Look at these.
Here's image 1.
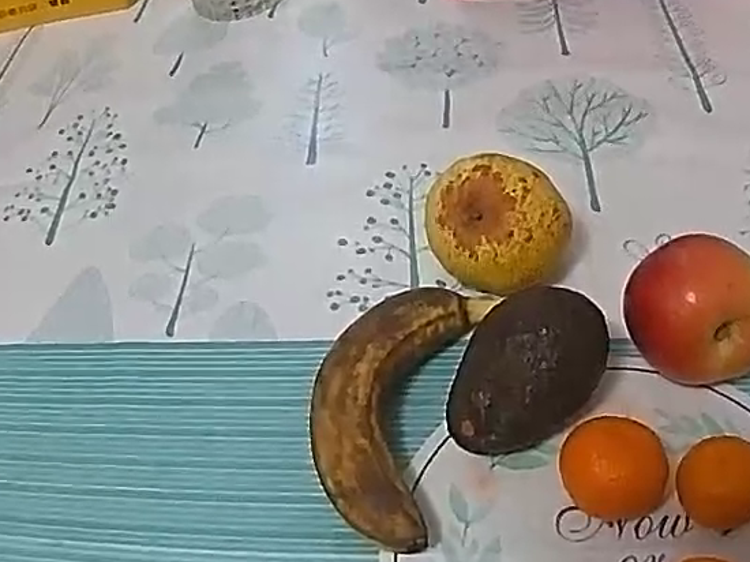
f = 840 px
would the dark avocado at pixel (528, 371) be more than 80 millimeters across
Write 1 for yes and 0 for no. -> 0
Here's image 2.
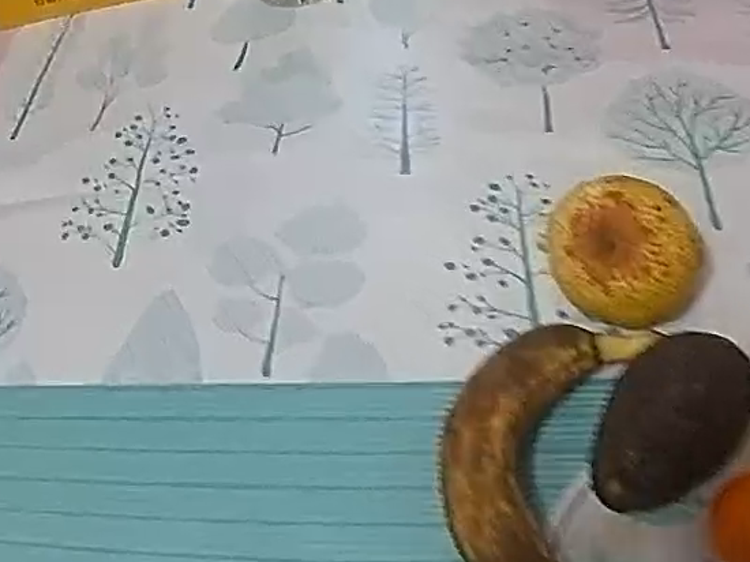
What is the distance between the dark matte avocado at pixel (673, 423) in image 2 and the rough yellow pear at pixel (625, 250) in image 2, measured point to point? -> 83 millimeters
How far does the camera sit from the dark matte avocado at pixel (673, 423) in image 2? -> 317 millimeters
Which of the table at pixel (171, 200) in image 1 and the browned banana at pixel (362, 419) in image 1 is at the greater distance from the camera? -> The table
